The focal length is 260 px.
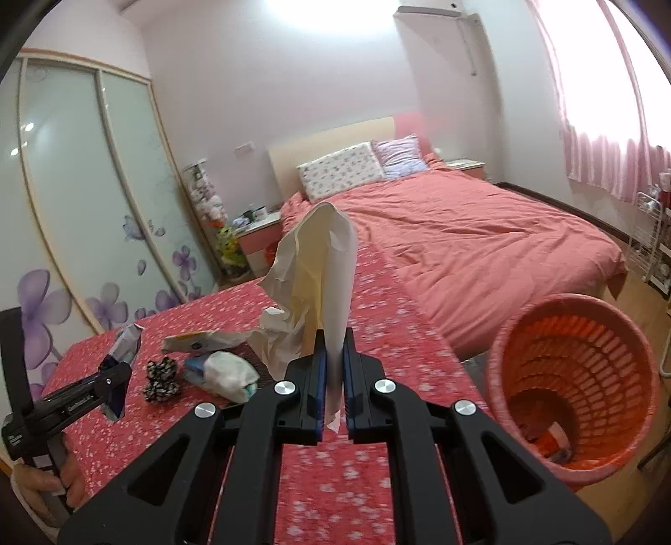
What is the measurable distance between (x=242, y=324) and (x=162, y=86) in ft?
8.468

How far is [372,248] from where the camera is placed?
0.529 meters

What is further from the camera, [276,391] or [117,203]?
[117,203]

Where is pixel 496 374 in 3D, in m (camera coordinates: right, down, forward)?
(0.175, 0.109, 0.226)

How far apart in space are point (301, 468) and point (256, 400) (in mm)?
190

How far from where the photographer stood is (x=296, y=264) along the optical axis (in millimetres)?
135

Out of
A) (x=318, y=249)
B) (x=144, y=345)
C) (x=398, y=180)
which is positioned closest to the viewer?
(x=318, y=249)

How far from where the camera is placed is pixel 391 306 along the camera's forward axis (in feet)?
1.191

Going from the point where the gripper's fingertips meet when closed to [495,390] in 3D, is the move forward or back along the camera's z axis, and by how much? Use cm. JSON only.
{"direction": "forward", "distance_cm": 8.0}

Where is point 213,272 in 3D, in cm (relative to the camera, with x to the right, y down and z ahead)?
(-115.7, -1.2, 227.9)

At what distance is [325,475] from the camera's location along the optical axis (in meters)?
0.180

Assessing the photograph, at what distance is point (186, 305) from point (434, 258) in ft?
2.633

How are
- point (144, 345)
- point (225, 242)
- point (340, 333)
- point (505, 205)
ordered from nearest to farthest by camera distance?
1. point (340, 333)
2. point (144, 345)
3. point (505, 205)
4. point (225, 242)

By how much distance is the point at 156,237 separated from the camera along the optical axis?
1.470m

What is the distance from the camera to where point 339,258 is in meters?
0.104

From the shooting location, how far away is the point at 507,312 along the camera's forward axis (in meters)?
0.581

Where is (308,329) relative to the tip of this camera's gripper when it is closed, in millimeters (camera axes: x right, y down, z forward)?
(-15, -7, 5)

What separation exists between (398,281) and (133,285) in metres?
1.474

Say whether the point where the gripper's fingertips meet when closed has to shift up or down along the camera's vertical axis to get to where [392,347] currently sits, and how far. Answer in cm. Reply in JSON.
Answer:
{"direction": "down", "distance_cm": 5.2}

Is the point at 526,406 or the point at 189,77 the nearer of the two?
the point at 526,406

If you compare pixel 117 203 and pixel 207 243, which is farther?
pixel 207 243

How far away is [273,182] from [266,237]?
0.541m

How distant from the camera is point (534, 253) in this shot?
2.331 feet

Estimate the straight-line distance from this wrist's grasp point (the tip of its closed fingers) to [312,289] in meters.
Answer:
0.031

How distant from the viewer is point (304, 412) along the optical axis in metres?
0.069

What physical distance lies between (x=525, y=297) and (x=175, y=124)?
270.8cm

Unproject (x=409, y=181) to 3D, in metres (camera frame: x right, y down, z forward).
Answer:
(0.568, -0.702, 1.831)
